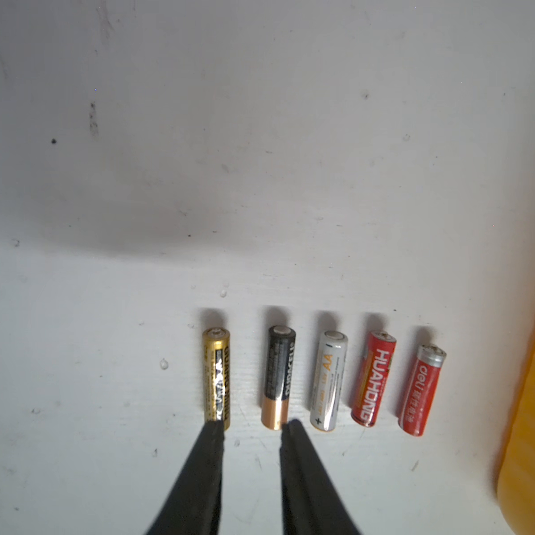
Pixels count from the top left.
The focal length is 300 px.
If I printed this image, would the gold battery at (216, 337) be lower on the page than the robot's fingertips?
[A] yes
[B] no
B
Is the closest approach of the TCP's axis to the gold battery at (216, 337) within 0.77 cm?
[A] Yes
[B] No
B
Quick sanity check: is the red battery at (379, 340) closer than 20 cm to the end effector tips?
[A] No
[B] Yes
B
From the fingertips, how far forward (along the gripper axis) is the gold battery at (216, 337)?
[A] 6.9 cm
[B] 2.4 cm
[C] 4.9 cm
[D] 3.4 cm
C
